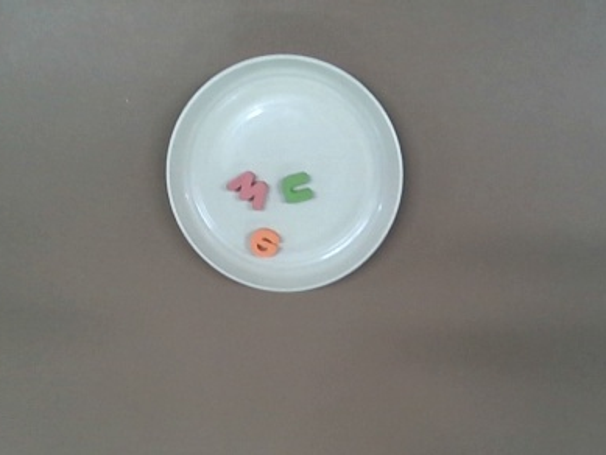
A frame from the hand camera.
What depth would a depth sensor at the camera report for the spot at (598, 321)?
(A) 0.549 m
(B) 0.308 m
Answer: A
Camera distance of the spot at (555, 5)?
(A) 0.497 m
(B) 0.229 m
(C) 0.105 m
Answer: A
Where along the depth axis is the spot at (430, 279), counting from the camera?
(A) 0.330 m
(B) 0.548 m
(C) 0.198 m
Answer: B
